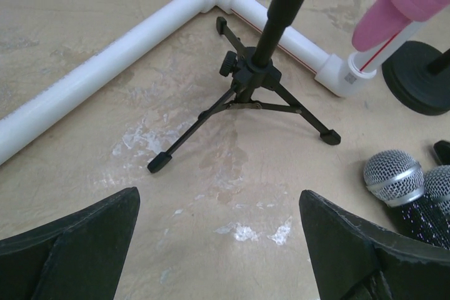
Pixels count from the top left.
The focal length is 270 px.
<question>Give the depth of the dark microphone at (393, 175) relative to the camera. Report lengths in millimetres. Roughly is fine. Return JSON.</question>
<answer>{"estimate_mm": 244}</answer>
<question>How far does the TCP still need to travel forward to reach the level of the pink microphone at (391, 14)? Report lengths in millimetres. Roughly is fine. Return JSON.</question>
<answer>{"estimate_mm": 76}</answer>
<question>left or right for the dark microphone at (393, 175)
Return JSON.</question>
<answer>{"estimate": "right"}</answer>
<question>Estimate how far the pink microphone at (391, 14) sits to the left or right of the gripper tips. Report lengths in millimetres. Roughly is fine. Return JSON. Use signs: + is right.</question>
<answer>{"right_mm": 96}</answer>
